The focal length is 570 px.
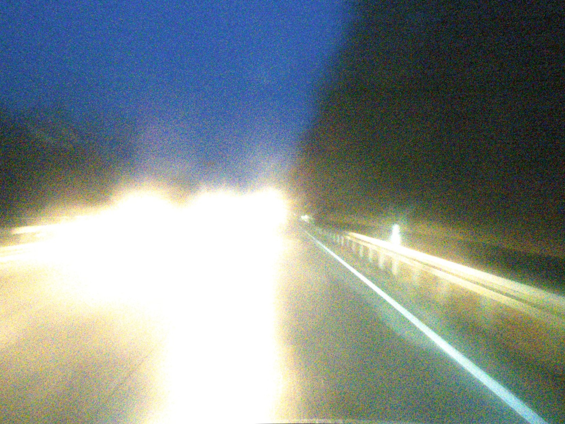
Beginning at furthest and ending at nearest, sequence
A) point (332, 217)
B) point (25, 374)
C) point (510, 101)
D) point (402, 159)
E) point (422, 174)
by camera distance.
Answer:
1. point (332, 217)
2. point (402, 159)
3. point (422, 174)
4. point (510, 101)
5. point (25, 374)

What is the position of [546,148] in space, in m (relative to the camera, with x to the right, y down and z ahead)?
(7.62, -1.73, 16.21)

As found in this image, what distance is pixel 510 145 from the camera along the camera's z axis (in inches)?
658

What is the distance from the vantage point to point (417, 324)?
7.94 m

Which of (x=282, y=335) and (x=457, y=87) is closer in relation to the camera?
(x=282, y=335)

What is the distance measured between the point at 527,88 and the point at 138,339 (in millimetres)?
12994

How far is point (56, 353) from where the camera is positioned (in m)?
6.16

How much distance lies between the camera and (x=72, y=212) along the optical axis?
13640mm

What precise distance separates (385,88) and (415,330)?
779 inches

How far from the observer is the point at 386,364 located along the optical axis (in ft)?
19.0

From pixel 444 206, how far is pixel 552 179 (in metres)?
6.75

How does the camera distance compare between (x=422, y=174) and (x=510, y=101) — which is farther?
(x=422, y=174)

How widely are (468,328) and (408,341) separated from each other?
1.33 m

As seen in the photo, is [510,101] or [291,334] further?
[510,101]

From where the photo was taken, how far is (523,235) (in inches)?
437

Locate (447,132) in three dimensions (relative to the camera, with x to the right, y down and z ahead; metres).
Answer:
(7.15, -3.28, 24.54)

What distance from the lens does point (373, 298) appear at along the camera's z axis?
10.1 m

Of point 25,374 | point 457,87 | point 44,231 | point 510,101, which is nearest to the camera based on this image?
point 25,374

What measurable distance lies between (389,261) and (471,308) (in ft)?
25.9

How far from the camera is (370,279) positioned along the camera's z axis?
12.8 meters

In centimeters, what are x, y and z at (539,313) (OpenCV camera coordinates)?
(266, 101, 583)

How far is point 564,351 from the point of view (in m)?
6.18

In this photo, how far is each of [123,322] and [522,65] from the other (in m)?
11.7
